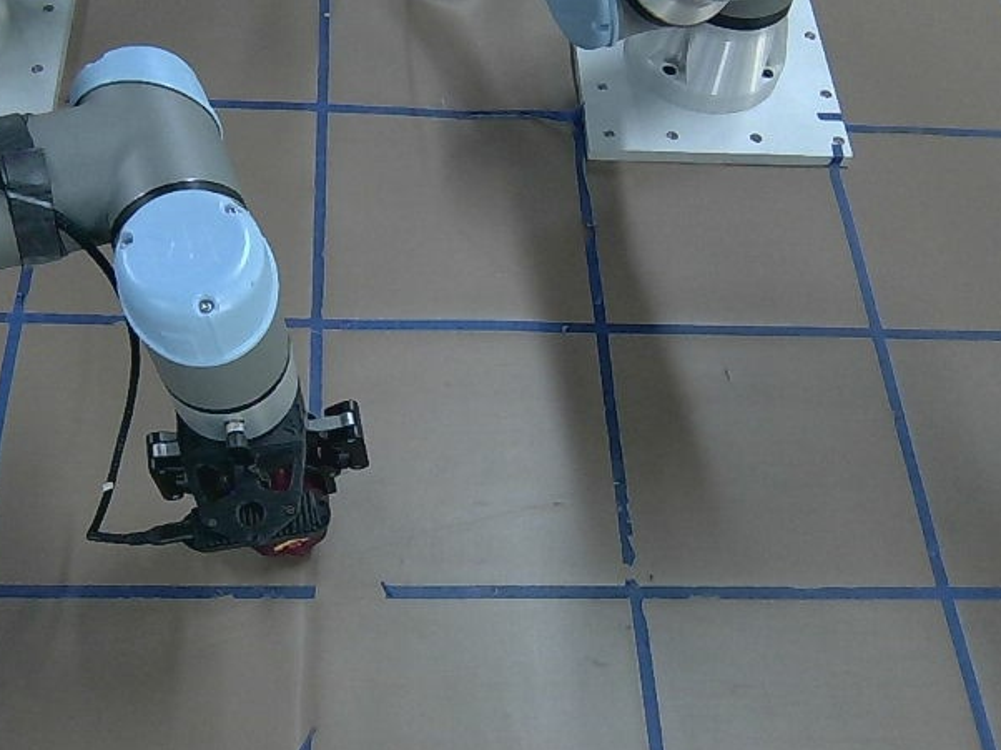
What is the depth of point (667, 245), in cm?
103.4
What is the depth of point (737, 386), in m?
0.957
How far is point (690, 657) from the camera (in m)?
0.839
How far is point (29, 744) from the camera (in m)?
0.791
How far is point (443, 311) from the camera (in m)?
0.984
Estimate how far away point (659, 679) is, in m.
0.833
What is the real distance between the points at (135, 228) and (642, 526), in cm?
49.0
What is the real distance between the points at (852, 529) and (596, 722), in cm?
26.4
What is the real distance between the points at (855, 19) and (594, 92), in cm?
30.9
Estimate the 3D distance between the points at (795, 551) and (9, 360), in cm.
64.1
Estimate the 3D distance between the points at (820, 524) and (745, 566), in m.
0.074
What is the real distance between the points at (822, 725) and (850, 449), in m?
0.235
